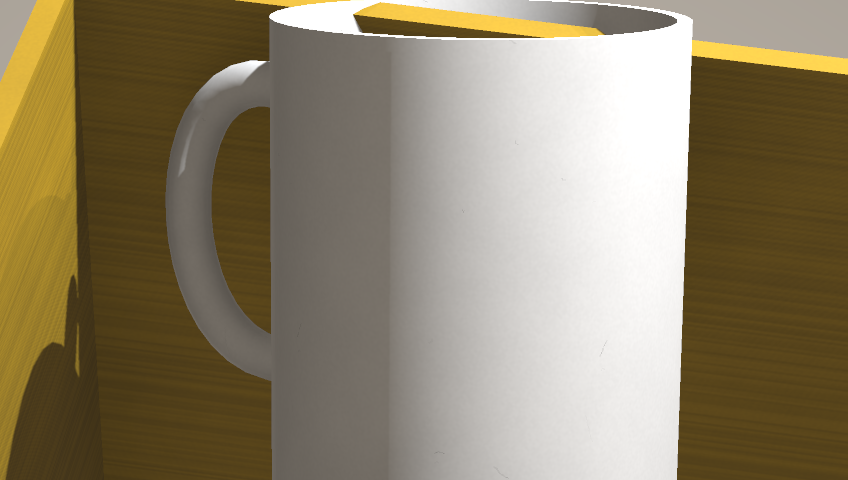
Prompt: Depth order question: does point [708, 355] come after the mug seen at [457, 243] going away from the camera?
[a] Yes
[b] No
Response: a

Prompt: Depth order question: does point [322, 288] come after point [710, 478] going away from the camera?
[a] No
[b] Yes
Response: a

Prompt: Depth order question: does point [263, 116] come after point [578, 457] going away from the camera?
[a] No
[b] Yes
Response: b

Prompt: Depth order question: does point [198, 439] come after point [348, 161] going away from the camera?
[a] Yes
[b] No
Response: a

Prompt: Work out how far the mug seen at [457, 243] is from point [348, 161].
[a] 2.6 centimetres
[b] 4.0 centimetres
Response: a

